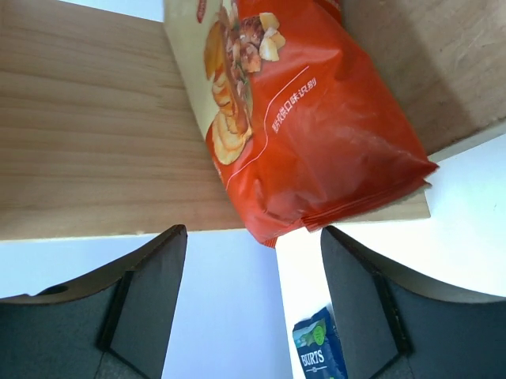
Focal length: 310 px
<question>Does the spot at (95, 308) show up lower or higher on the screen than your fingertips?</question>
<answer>Lower</answer>
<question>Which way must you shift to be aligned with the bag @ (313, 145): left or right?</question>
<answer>Right</answer>
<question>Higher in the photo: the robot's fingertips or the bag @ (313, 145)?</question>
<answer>The bag @ (313, 145)</answer>
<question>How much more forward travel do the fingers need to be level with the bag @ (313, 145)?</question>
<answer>Approximately 1.1 inches</answer>
